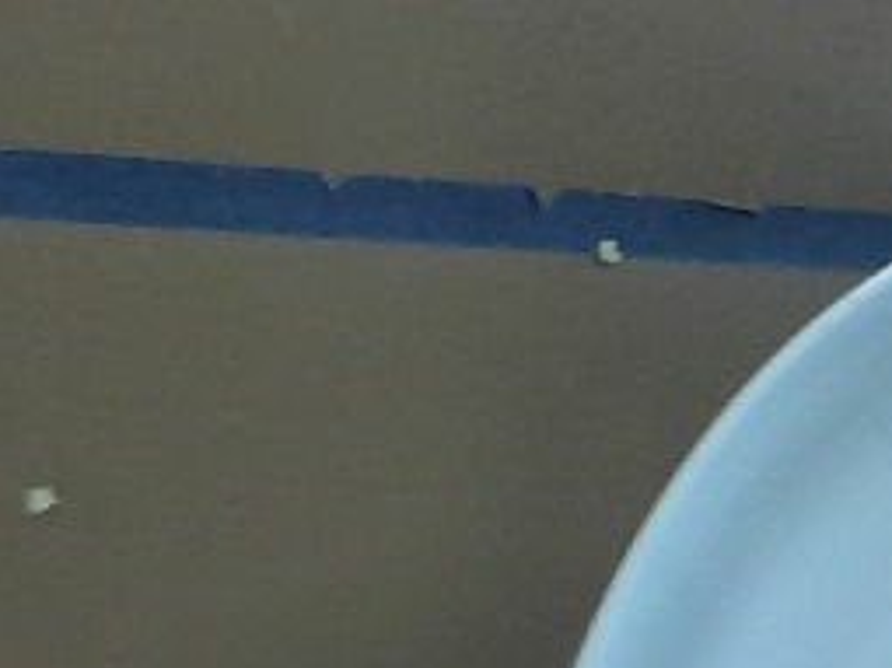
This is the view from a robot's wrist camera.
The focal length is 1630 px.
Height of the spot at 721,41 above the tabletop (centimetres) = 0.0
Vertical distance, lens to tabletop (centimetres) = 22.7
